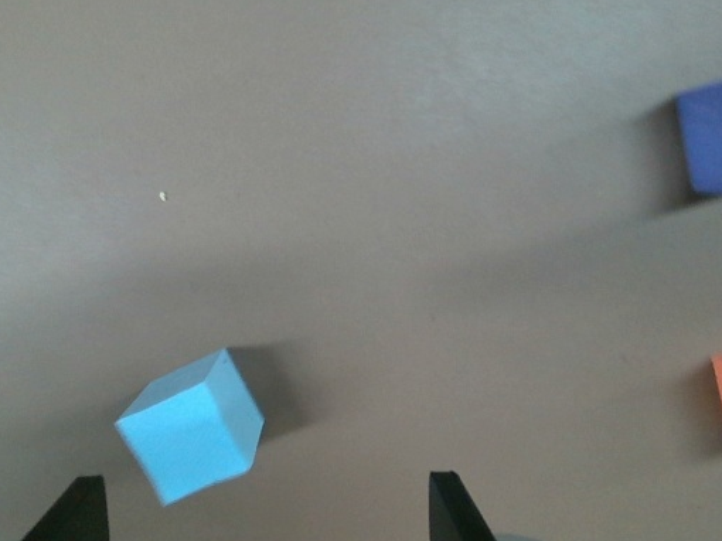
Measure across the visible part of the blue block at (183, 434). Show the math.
Real span ≈ 8.4 cm
Edge pixels: (136, 458), (254, 399)
Apparent span = sqrt((254 - 136)^2 + (458 - 399)^2) = 132 px
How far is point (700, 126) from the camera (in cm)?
29.8
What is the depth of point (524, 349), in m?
0.353
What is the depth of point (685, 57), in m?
0.311
